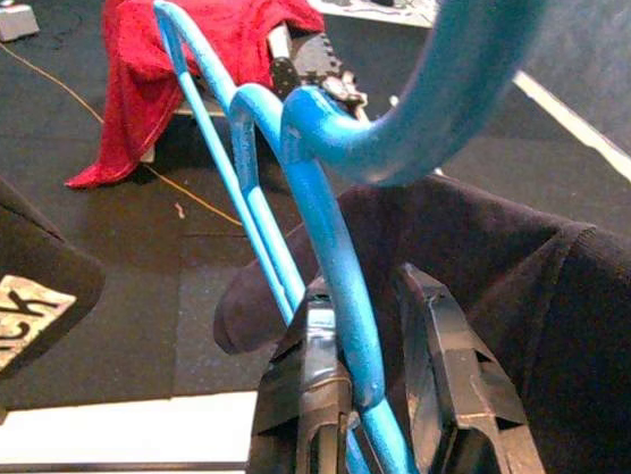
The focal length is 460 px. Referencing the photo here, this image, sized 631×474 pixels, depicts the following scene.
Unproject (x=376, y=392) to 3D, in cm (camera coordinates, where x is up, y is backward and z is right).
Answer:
(-2.7, -8.2, 1.1)

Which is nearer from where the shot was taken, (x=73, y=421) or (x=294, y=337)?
(x=294, y=337)

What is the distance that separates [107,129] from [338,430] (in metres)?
1.268

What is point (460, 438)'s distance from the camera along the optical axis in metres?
0.065

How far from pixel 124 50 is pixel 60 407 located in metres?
0.741

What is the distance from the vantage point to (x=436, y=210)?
23.0 cm

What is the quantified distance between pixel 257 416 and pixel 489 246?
15.9cm

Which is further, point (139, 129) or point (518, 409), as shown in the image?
point (139, 129)

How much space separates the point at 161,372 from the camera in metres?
0.920

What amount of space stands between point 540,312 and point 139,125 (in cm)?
111.1

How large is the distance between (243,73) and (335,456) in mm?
1090

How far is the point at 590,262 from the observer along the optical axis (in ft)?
0.545

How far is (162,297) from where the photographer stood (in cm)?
103.8

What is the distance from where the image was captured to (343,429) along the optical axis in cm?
6.4

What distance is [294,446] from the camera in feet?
0.205

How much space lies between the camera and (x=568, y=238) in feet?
0.572

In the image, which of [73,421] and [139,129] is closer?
[73,421]

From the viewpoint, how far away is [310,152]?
74mm

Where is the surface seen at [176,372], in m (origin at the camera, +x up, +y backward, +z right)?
(-0.268, -0.926, -0.276)

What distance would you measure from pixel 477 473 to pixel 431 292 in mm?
34

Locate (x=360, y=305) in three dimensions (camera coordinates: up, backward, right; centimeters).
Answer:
(-1.1, -7.8, 0.8)

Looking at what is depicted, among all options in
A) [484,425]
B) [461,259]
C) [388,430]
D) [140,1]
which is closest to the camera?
[484,425]

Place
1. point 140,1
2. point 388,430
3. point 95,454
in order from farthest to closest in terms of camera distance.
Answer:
point 140,1 → point 95,454 → point 388,430
